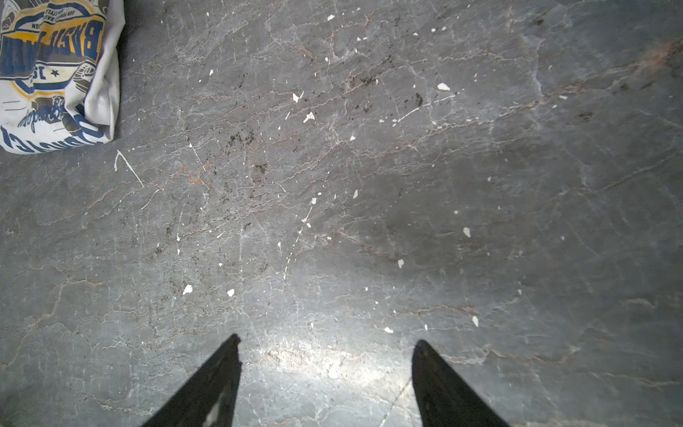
Tell me the distance between the camera and pixel (337, 163). [cm] Roughly is fine. Format: JSON
Answer:
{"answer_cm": 20}
How far is pixel (337, 163) to pixel (399, 410)? [cm] Roughly is fine. Format: JSON
Answer:
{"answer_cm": 18}
Is pixel (125, 375) located more distant from the camera compared to pixel (399, 410)? Format: JSON
Answer:
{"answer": true}
So how far away from us is pixel (399, 337) in this picture? [cm] Roughly is fine. Format: JSON
Answer:
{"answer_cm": 18}
